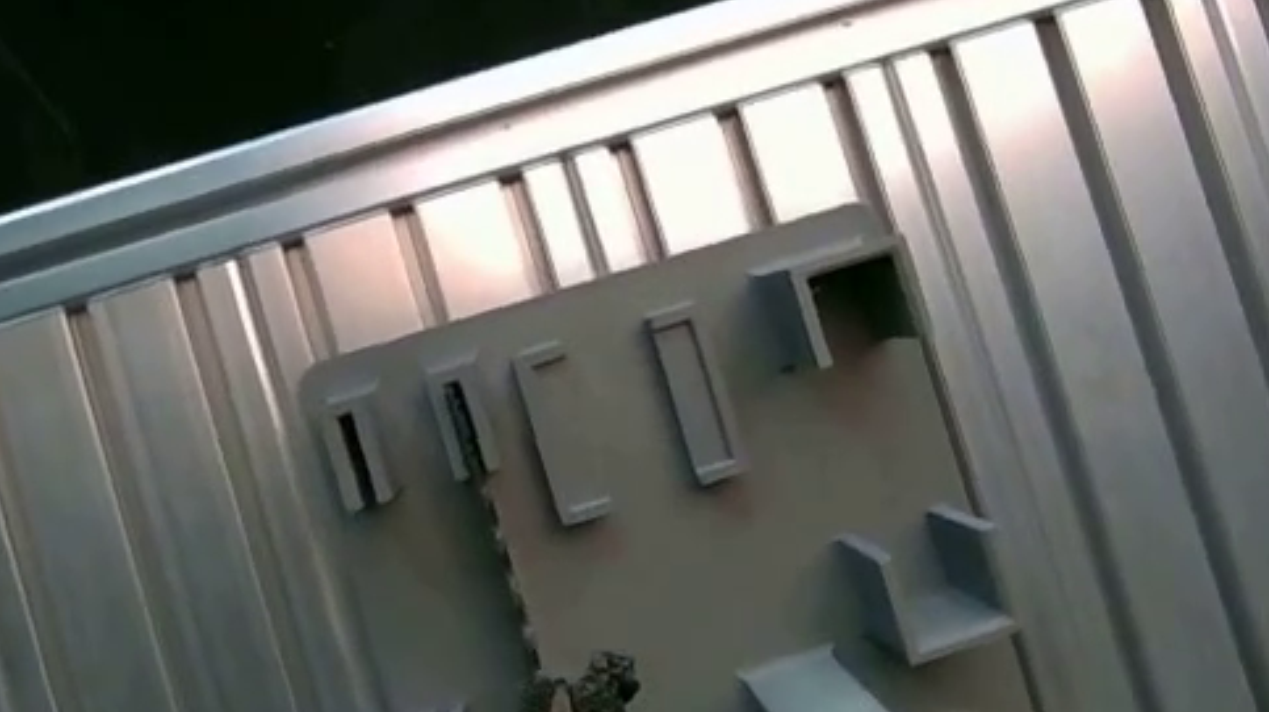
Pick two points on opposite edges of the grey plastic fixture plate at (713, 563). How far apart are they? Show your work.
Physical size ≈ 20.1 cm
Opposite edges: (387, 692), (977, 516)
Size in the image = √((977 - 387)² + (692 - 516)²) = 616 px
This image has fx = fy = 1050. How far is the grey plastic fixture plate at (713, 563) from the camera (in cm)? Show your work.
Depth = focal length × physical size / size in the image = 1050 × 20.1 / 616 = 34.3 cm
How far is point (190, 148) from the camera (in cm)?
118.6
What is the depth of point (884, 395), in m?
0.35
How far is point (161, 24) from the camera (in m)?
1.19
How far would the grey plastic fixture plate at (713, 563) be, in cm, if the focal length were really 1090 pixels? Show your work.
Depth = focal length × physical size / size in the image = 1090 × 20.1 / 616 = 35.6 cm
